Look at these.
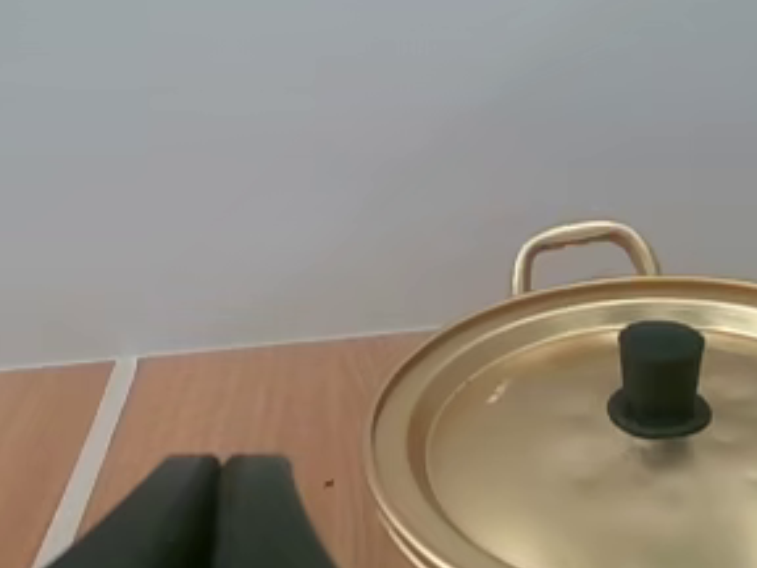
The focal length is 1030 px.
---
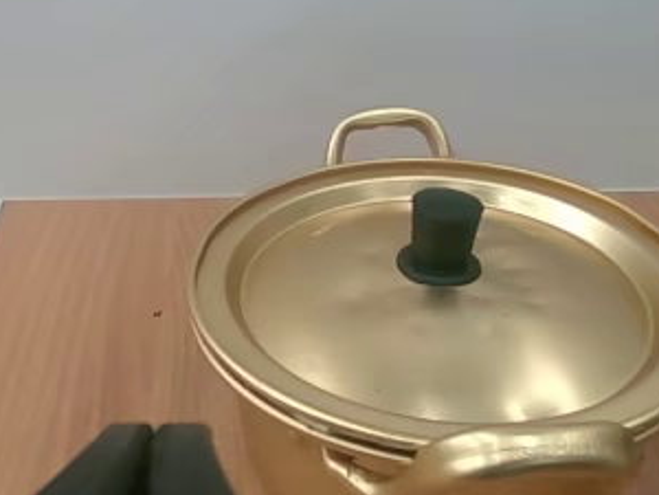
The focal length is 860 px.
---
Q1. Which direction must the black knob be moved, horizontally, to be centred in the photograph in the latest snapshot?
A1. left

